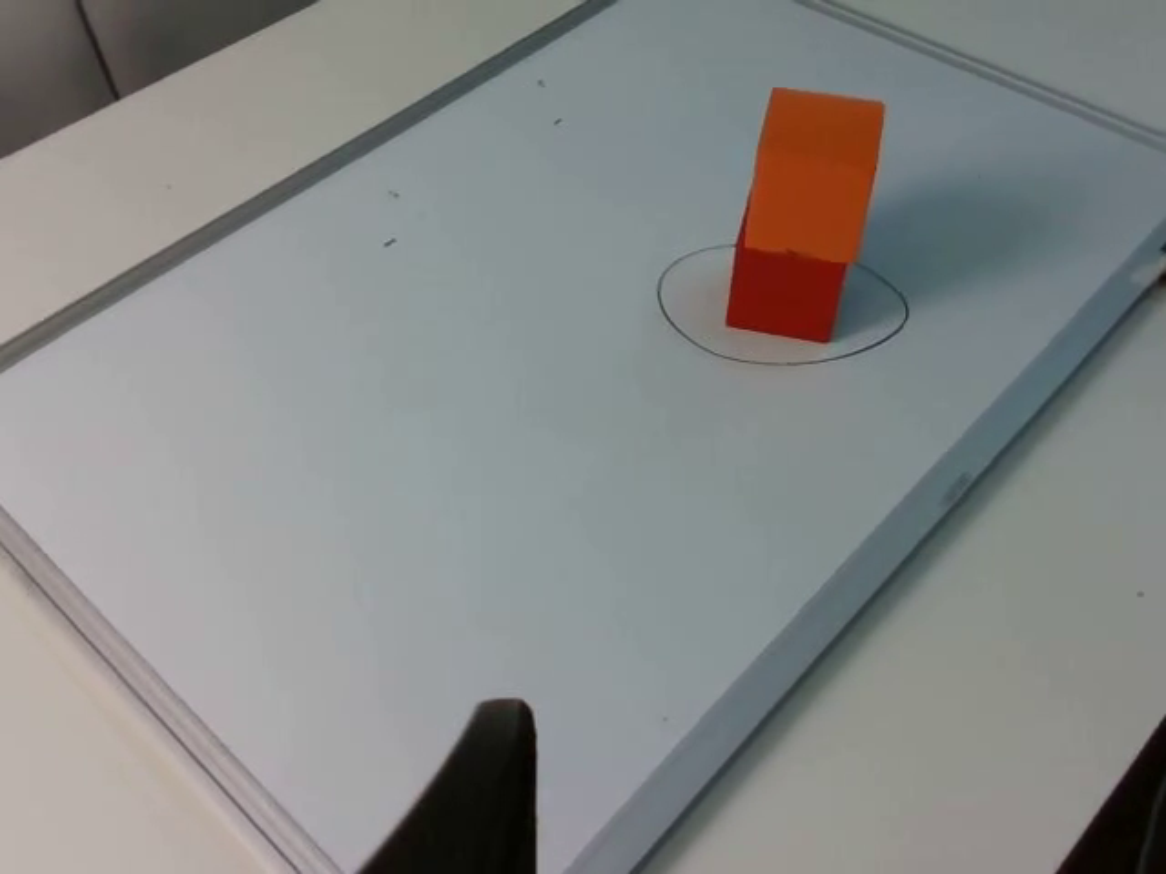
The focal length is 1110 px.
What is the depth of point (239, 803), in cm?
40.3
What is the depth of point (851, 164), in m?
0.46
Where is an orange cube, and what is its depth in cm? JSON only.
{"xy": [818, 173], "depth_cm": 46.6}
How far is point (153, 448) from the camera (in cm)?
51.1
